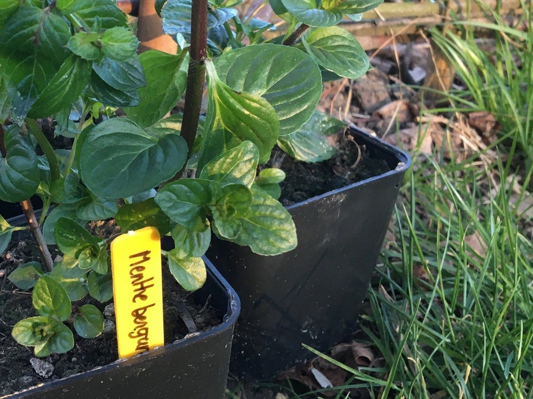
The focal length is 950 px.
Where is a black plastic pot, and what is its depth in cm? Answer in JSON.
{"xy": [310, 272], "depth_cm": 42.3}
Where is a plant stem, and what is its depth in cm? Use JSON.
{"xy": [198, 21], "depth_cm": 29.9}
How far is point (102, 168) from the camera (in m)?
0.300
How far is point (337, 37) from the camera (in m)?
0.366
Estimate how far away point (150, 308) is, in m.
0.318
